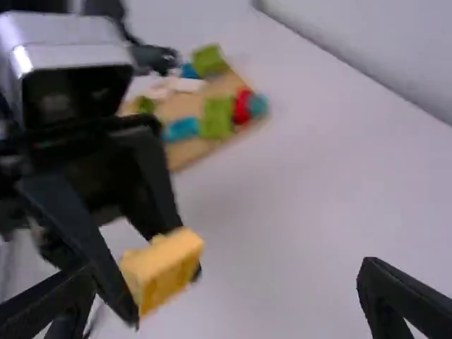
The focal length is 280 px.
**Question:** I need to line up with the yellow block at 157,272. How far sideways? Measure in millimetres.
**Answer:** left 30 mm

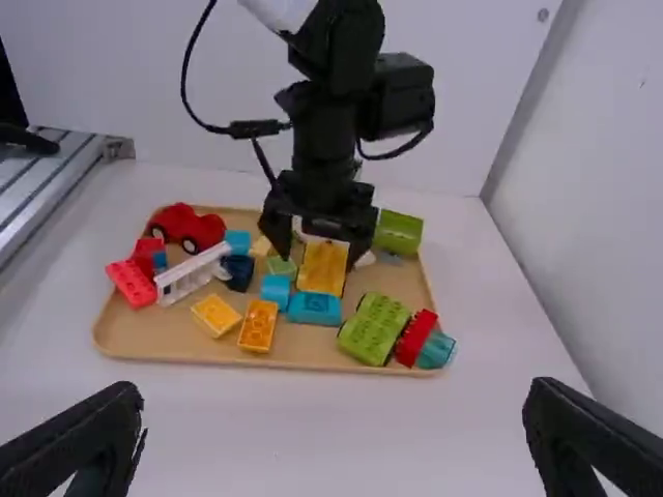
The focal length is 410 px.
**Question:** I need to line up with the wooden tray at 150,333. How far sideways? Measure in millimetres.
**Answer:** left 194 mm

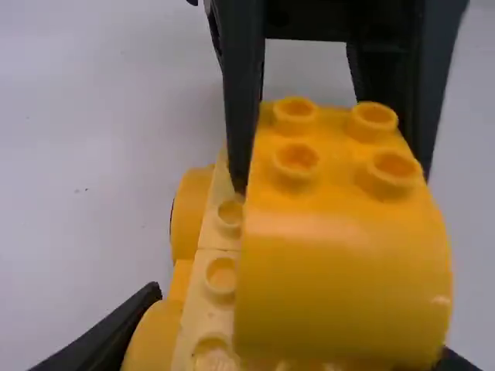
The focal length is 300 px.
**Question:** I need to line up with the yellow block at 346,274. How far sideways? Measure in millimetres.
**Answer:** right 14 mm

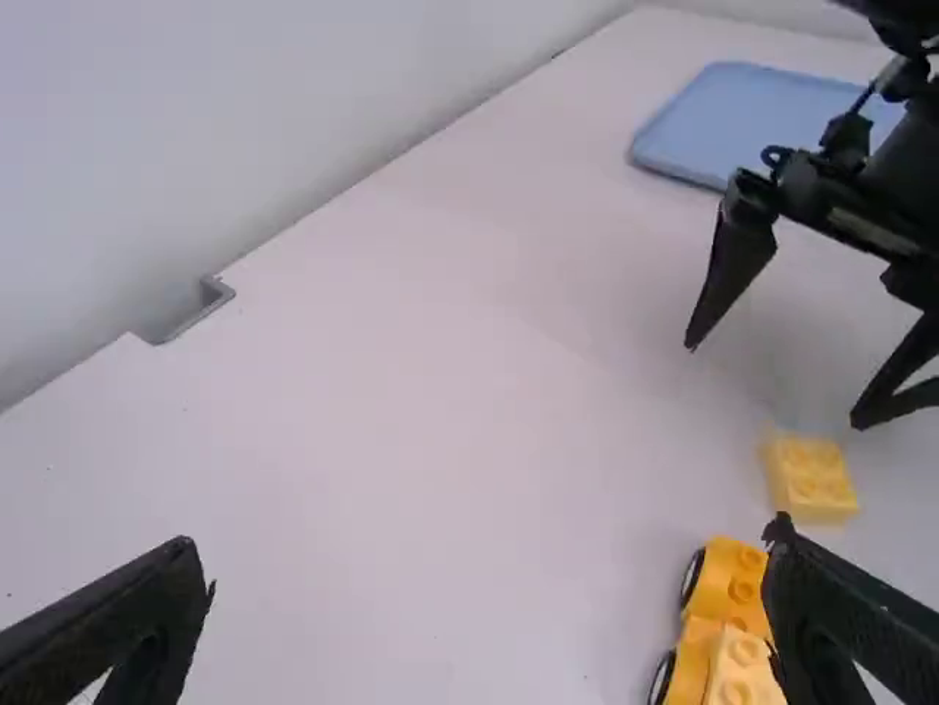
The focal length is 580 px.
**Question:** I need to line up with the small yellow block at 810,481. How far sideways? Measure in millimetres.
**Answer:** right 162 mm

